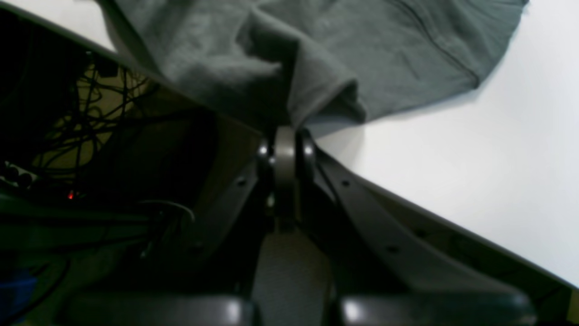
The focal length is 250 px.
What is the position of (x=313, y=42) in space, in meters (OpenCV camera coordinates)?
(0.011, -0.057, 0.117)

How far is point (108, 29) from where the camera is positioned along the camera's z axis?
122 mm

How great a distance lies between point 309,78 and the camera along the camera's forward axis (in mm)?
112

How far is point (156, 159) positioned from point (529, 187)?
0.91 m

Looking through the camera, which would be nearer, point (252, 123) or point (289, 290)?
point (252, 123)

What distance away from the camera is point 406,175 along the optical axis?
151 millimetres

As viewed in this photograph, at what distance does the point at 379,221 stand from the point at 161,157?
902 mm

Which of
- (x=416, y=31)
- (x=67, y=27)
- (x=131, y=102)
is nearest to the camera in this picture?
(x=67, y=27)

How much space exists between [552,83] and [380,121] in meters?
0.19

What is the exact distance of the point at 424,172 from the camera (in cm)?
15.5

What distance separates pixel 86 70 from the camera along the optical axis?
32.37 inches

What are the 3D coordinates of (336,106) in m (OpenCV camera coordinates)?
(0.024, -0.030, 0.130)

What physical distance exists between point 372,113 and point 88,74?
102.5cm

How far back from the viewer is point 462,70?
0.17m

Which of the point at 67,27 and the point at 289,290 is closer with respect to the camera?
the point at 67,27

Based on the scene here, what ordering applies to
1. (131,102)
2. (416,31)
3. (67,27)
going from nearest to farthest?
(67,27) < (416,31) < (131,102)

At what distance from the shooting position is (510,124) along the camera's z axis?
0.19m

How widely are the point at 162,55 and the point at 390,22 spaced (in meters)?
0.14

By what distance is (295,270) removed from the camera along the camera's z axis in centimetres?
90.2

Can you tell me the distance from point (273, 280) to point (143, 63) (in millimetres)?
888

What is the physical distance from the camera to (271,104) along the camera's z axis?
0.408ft

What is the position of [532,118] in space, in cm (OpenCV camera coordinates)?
(19.2, -3.5, 19.4)
